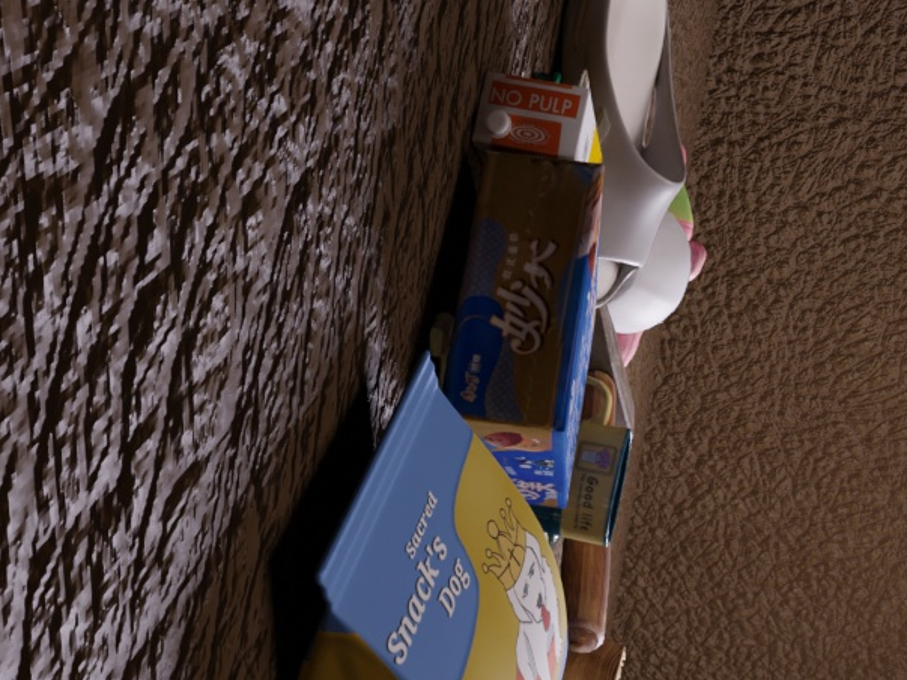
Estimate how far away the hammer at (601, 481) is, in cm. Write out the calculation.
Edges: (617, 334), (570, 650)
Physical span parallel to the image plane ≈ 24.7 cm
Span in pixels = √((617 - 570)² + (650 - 334)²) = 319 px
Focal length ≈ 1380 px
Depth = focal length · physical span / span in pixels = 1380 · 24.7 / 319 = 106.9 cm
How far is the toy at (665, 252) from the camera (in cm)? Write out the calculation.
Edges: (684, 189), (625, 364)
Physical span parallel to the image plane ≈ 16.6 cm
Span in pixels = √((684 - 625)² + (364 - 189)²) = 185 px
Depth = focal length · physical span / span in pixels = 1380 · 16.6 / 185 = 123.8 cm
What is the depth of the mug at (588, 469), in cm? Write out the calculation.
Edges: (614, 390), (550, 541)
Physical span parallel to the image plane ≈ 11.4 cm
Span in pixels = √((614 - 550)² + (541 - 390)²) = 164 px
Depth = focal length · physical span / span in pixels = 1380 · 11.4 / 164 = 95.9 cm
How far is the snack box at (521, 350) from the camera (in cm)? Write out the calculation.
Edges: (584, 164), (532, 506)
Physical span parallel to the image plane ≈ 20.7 cm
Span in pixels = √((584 - 532)² + (506 - 164)²) = 346 px
Depth = focal length · physical span / span in pixels = 1380 · 20.7 / 346 = 82.6 cm
